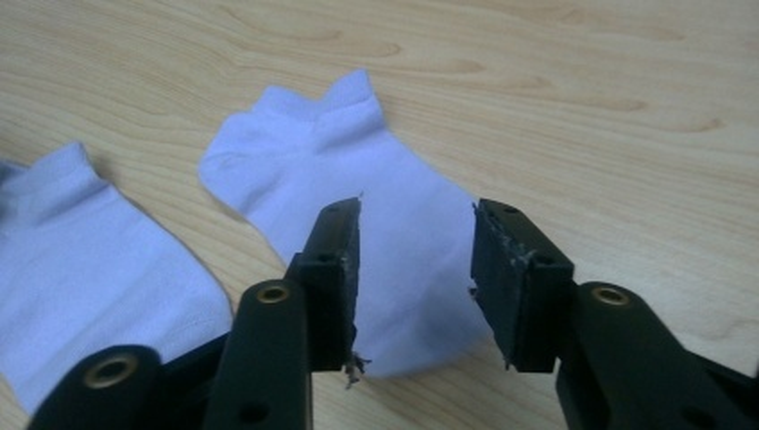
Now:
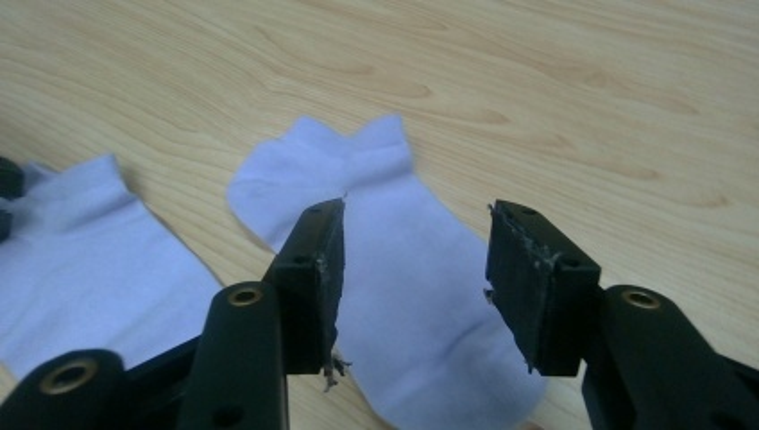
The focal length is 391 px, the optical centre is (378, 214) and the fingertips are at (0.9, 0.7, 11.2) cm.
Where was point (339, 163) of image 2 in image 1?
[309, 127]
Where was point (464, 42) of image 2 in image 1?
out of view
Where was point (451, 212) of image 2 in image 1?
[428, 164]
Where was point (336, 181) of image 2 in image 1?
[308, 145]
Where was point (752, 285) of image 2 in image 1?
[753, 205]
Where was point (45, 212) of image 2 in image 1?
[18, 205]
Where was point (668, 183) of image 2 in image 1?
[656, 112]
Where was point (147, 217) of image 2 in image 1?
[120, 201]
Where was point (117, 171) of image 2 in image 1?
[85, 158]
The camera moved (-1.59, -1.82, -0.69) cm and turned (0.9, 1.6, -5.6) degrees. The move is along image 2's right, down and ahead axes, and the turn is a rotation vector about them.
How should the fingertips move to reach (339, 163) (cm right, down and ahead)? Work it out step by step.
Same point in image 1: (309, 127)
Lens distortion: small
With the camera's turn undone = (309, 127) rotated by (-0.9, -1.6, 5.6) degrees = (307, 126)
Shift in y = 126 - 163 = -37 px
Pixels from centre = 126 - 214 = -88 px
Depth = (focal length · move down - pixels from centre · move ahead) / shift = (391 · (-1.82) - (-88) · (-0.69)) / (-37) = (-711.62 - 60.72) / (-37) = -772.34 / (-37) = 20.9 cm
Right of the camera = (x - centre x) · depth / focal length = (339 - 378) · 20.9 / 391 = -2.1 cm
Down from the camera = (y - centre y) · depth / focal length = (163 - 214) · 20.9 / 391 = -2.7 cm
From the fingertips = (right, down, depth) - fingertips = (-2.1, -2.7, 20.9) - (0.9, 0.7, 11.2) = (-3.0, -3.4, 9.7) cm
If I closed now, would that point be between the fingertips? no
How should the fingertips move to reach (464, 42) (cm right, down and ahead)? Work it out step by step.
Same point in image 1: out of view, so can't triangulate
Depth ≈ 26.5 cm
Right of the camera ≈ 5.9 cm
Down from the camera ≈ -11.8 cm
From the fingertips = (right, down, depth) - fingertips = (5.9, -11.8, 26.5) - (0.9, 0.7, 11.2) = (5.0, -12.5, 15.3) cm
If I closed now, would that point be between the fingertips? no
